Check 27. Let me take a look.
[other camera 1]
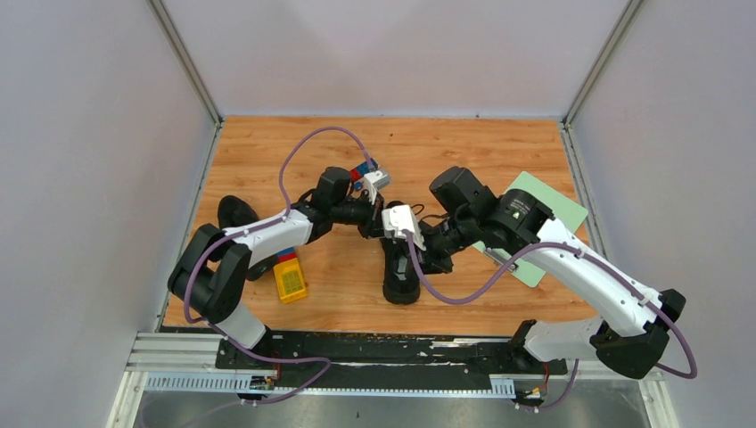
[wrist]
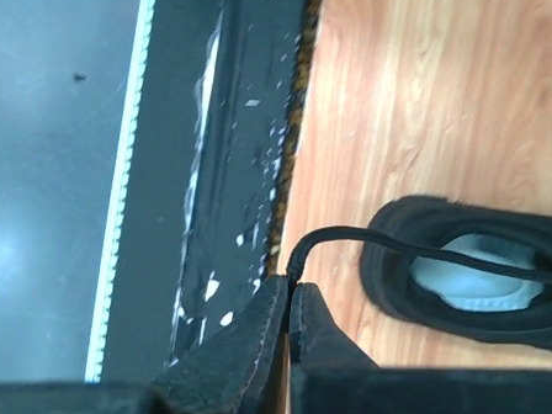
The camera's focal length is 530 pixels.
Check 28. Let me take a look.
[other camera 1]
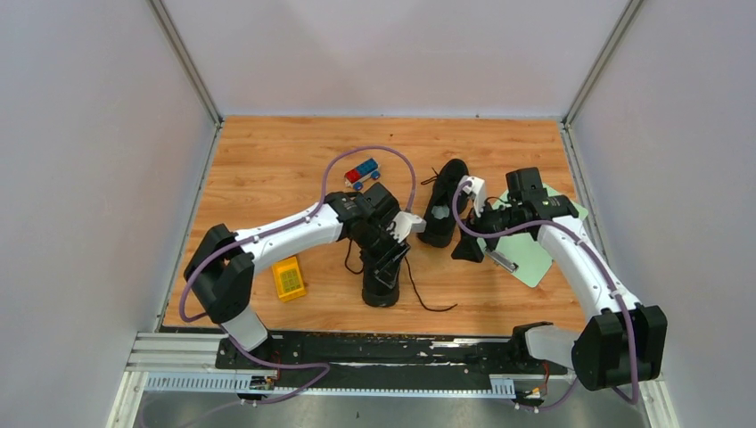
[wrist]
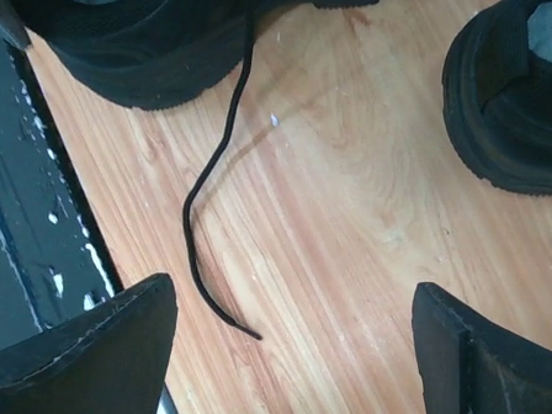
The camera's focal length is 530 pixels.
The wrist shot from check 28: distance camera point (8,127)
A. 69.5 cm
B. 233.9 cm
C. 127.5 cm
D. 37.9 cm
D

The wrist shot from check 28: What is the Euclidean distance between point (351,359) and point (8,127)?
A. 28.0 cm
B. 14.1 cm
A

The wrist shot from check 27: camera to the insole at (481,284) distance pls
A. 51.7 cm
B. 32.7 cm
B

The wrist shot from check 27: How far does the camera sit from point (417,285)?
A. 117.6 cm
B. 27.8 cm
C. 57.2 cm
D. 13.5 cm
B

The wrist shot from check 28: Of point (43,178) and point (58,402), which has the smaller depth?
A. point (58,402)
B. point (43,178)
A

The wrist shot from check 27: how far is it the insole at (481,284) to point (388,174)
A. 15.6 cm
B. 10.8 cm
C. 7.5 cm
B

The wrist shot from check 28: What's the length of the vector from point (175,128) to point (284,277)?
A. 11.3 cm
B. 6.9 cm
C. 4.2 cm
A

